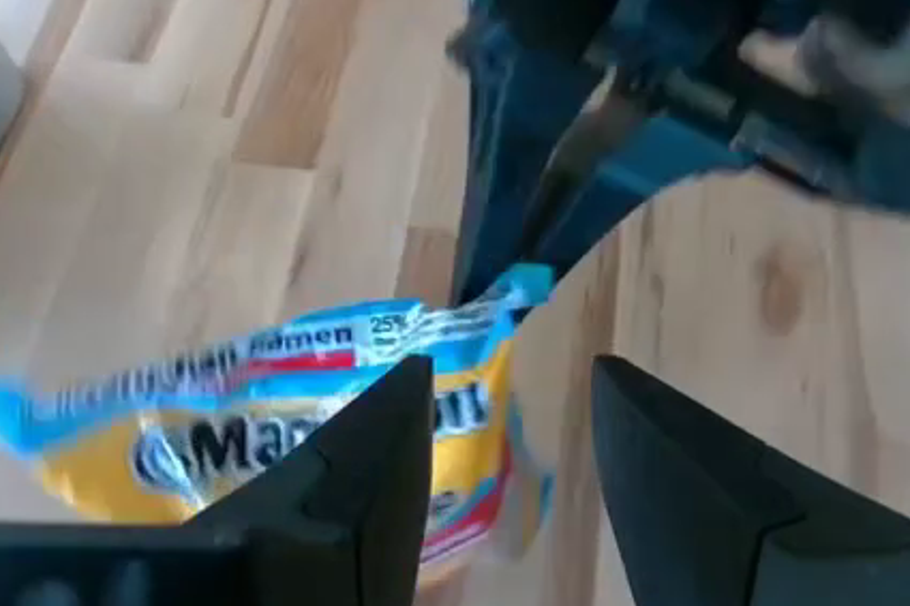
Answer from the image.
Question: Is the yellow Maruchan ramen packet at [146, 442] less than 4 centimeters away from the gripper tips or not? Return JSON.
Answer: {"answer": false}

